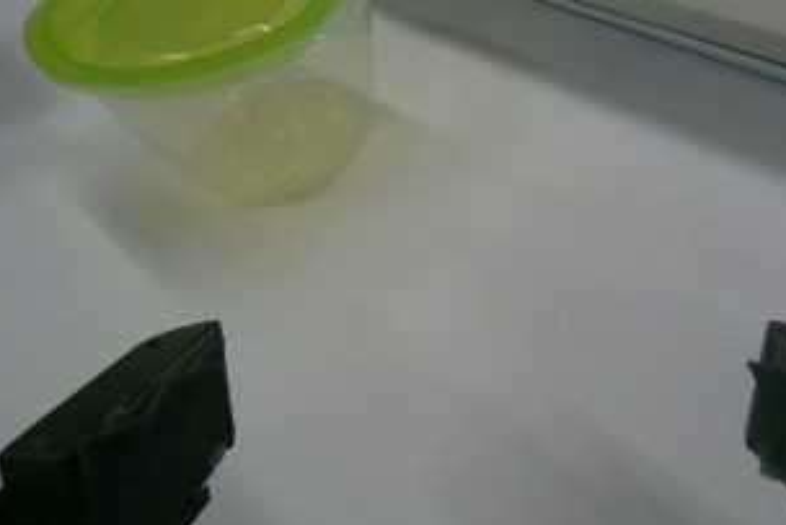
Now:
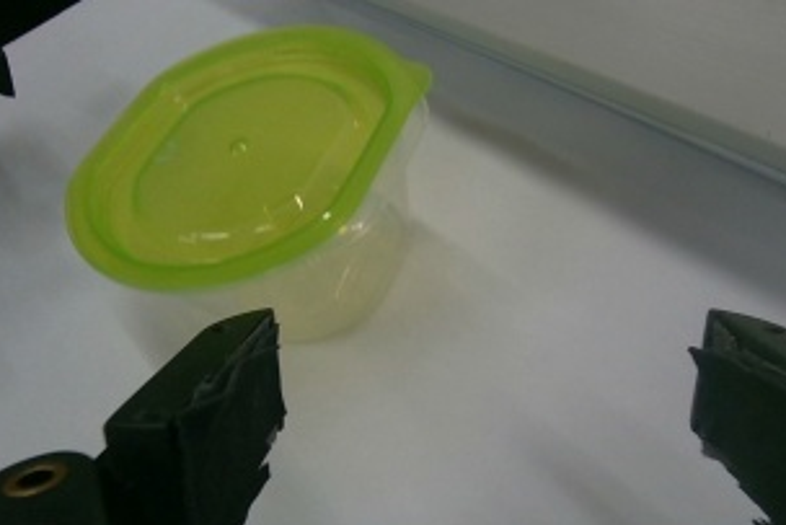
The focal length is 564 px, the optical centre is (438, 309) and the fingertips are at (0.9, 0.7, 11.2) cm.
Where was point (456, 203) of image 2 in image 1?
[420, 86]
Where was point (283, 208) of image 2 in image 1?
[246, 30]
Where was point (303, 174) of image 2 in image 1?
[270, 11]
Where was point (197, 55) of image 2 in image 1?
out of view
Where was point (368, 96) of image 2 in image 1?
out of view
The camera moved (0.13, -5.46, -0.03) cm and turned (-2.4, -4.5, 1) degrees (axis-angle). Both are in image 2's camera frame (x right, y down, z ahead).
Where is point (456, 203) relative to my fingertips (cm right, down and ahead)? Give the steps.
Match in image 1: (420, 86)
Lens distortion: small
Without the rotation = (420, 86) rotated by (2.4, 4.5, -1) degrees = (460, 58)
Shift in y = 58 - 203 = -145 px
Pixels from centre = 58 - 309 = -251 px
Depth = (focal length * move down - pixels from centre * move ahead) / shift = (564 * (-5.46) - (-251) * (-0.03)) / (-145) = (-3079.44 - 7.53) / (-145) = -3086.97 / (-145) = 21.3 cm
Right of the camera = (x - centre x) * depth / focal length = (456 - 438) * 21.3 / 564 = 0.7 cm
Down from the camera = (y - centre y) * depth / focal length = (203 - 309) * 21.3 / 564 = -4.0 cm
From the fingertips = (right, down, depth) - fingertips = (0.7, -4.0, 21.3) - (0.9, 0.7, 11.2) = (-0.2, -4.7, 10.1) cm
Between the fingers? no
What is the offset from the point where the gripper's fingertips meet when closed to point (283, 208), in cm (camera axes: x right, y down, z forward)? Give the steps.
Match in image 1: (246, 30)
Lens distortion: small
Without the rotation = (246, 30) rotated by (2.4, 4.5, -1) degrees = (286, 10)
Shift in y = 10 - 208 = -198 px
Pixels from centre = 10 - 309 = -299 px
Depth = (focal length * move down - pixels from centre * move ahead) / shift = (564 * (-5.46) - (-299) * (-0.03)) / (-198) = (-3079.44 - 8.97) / (-198) = -3088.41 / (-198) = 15.6 cm
Right of the camera = (x - centre x) * depth / focal length = (283 - 438) * 15.6 / 564 = -4.3 cm
Down from the camera = (y - centre y) * depth / focal length = (208 - 309) * 15.6 / 564 = -2.8 cm
From the fingertips = (right, down, depth) - fingertips = (-4.3, -2.8, 15.6) - (0.9, 0.7, 11.2) = (-5.2, -3.5, 4.4) cm
Between the fingers? no
